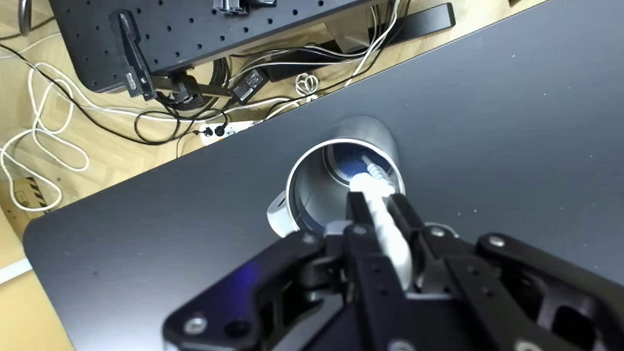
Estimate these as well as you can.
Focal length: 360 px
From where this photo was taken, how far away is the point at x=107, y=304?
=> 59.6 centimetres
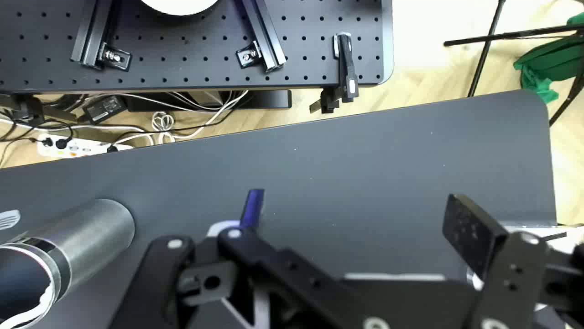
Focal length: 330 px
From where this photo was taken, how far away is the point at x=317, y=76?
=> 50.5 centimetres
